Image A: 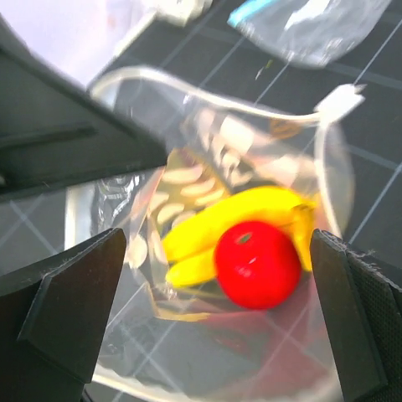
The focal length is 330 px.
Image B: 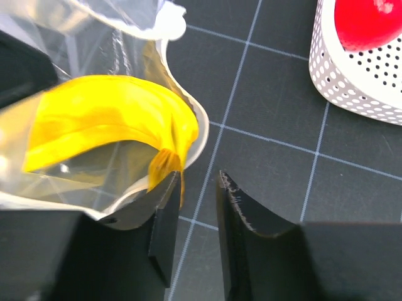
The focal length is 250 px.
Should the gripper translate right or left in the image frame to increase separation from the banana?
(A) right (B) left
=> (A)
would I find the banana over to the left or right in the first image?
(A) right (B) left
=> (A)
